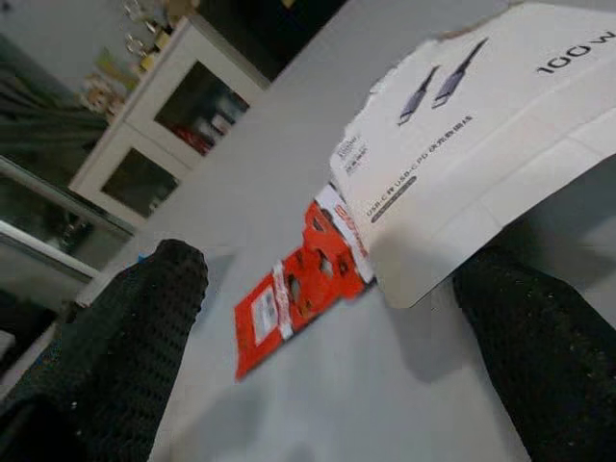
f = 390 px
Straight-line distance, the spot at (127,104) to the spot at (579,144)?
(1) 1.275 metres
(2) 0.598 metres
(3) 2.721 metres
(4) 5.804 metres
=> 1
Straight-line distance, the spot at (443,176) to the spot at (200,298)?
(1) 0.160 metres
(2) 0.033 metres
(3) 0.073 metres
=> 3
Straight-line distance, the spot at (325,229) to the spot at (196,38)?
(1) 0.302 metres
(2) 1.842 metres
(3) 0.552 metres
(4) 1.008 metres
=> 4
